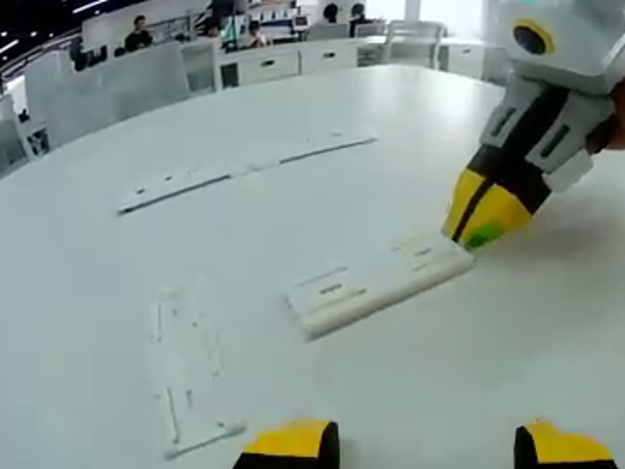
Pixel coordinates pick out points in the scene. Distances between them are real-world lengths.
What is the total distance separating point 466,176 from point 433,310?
9.2cm

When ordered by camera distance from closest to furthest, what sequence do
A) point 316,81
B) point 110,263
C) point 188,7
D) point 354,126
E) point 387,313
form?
point 387,313 < point 110,263 < point 354,126 < point 316,81 < point 188,7

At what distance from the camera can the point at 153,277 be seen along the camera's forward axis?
0.231m

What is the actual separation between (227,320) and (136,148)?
0.451m

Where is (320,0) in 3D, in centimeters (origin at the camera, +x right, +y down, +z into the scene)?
(-15.8, -410.5, 552.1)

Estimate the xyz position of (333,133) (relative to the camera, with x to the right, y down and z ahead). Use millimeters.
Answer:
(22, -122, 429)

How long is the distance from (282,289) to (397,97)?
49.6 centimetres

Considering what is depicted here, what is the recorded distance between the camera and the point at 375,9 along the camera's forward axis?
554.5 cm

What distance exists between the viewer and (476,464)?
0.337 feet

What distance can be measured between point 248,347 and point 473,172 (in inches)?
6.50

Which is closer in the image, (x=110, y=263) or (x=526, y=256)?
(x=526, y=256)

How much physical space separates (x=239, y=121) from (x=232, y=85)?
5.709ft

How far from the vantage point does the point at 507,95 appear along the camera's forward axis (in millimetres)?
209

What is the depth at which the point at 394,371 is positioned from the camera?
146 millimetres

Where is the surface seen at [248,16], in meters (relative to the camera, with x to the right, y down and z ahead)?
(-1.175, -3.166, 4.663)

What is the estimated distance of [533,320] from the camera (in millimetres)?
154

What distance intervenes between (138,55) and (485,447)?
3.665 ft

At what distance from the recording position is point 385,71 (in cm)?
87.1

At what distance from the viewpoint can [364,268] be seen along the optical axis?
208 mm

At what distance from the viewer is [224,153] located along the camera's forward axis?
41.7 centimetres

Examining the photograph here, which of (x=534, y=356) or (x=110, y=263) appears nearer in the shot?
(x=534, y=356)

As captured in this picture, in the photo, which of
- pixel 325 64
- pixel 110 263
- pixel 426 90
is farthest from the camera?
pixel 325 64

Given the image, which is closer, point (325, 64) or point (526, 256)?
point (526, 256)
